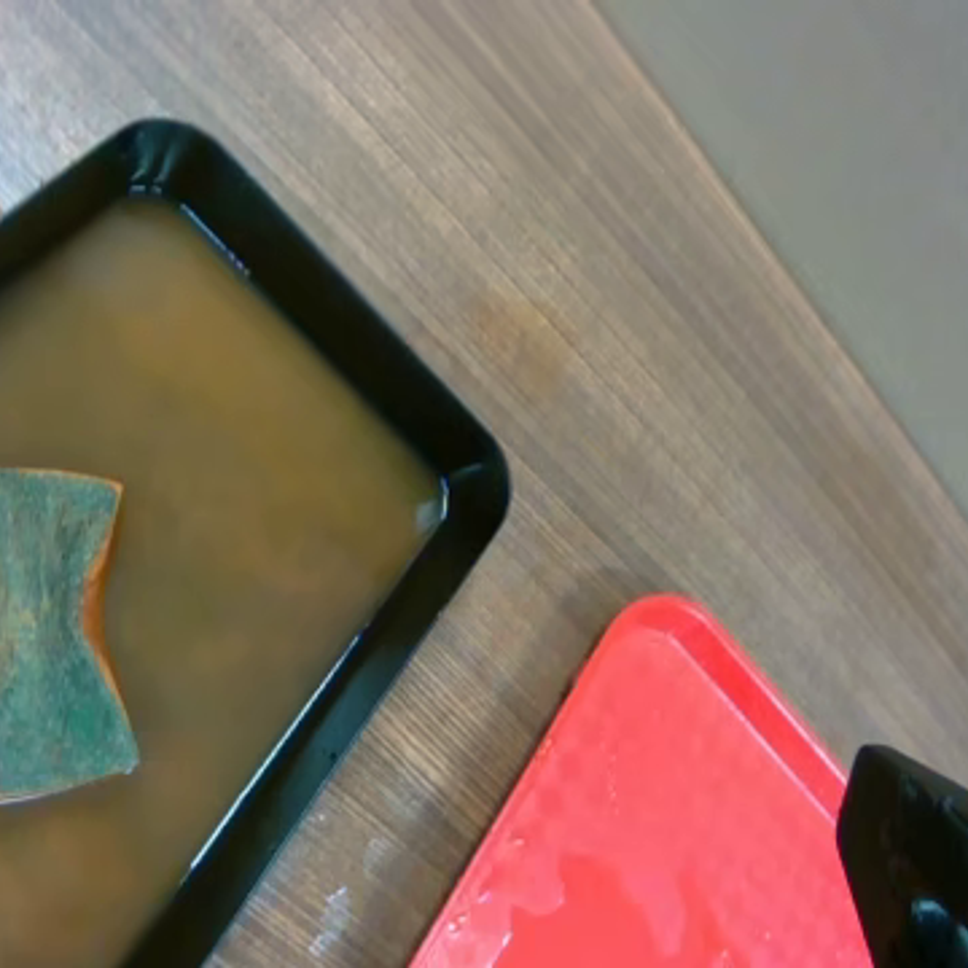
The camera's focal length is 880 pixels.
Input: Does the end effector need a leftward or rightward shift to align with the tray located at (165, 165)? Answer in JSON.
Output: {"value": "left"}
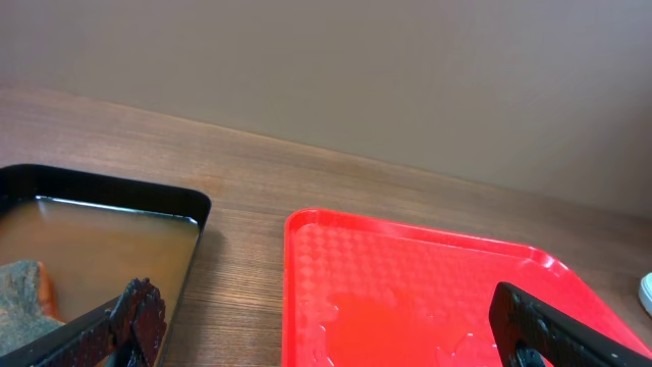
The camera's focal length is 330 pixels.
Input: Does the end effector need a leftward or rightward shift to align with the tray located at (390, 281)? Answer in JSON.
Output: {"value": "right"}
